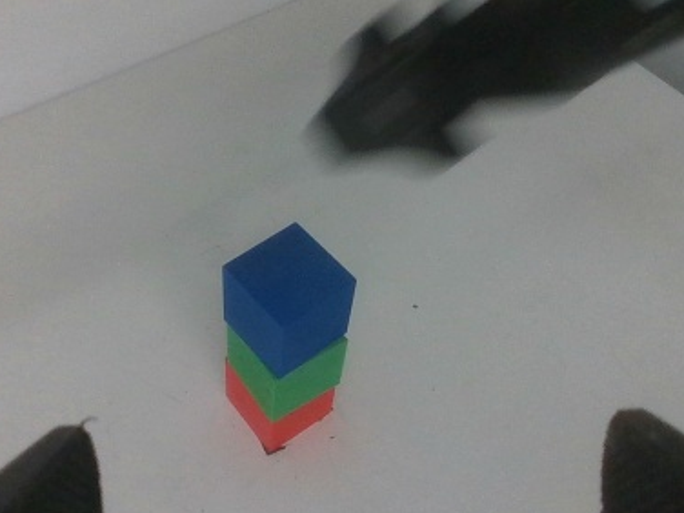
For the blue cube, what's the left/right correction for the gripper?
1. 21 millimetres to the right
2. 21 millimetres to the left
2
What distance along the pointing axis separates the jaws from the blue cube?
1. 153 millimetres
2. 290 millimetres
2
